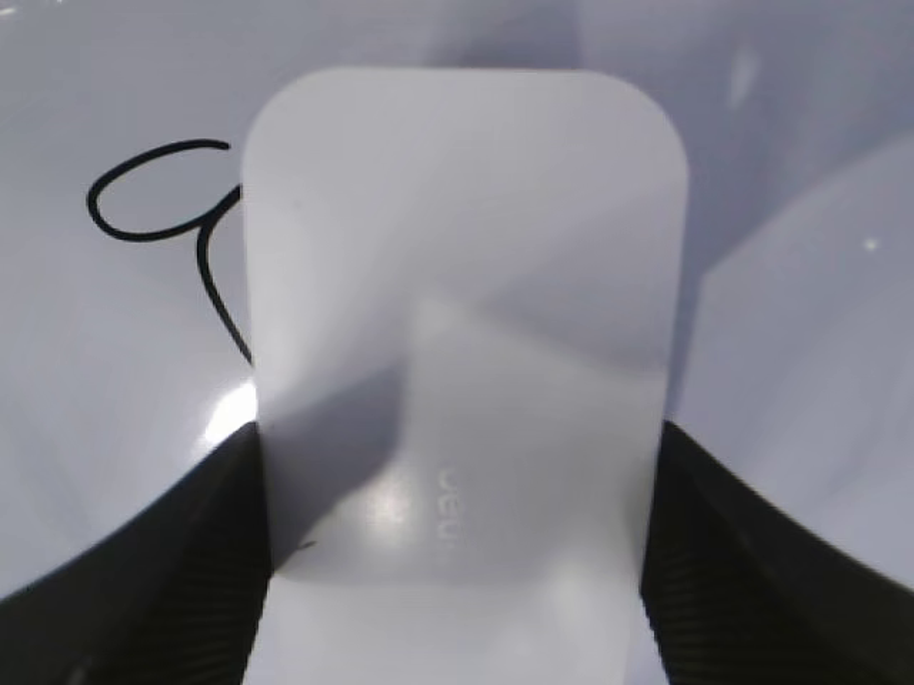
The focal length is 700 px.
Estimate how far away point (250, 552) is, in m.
0.102
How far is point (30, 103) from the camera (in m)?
0.148
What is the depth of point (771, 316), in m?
0.168
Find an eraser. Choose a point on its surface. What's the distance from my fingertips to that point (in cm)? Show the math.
Where the fingertips would meet: at (453, 463), depth ≈ 12.1 cm
Eraser: at (457, 313), depth ≈ 9.9 cm
Ahead = object depth - fingertip depth = 9.9 - 12.1 = -2.2 cm
Right of the fingertips ≈ 0.1 cm
Down from the fingertips ≈ -2.6 cm
Total distance = √(ahead² + right² + down²) = √((-2.2)² + 0.1² + (-2.6)²) = 3.4 cm
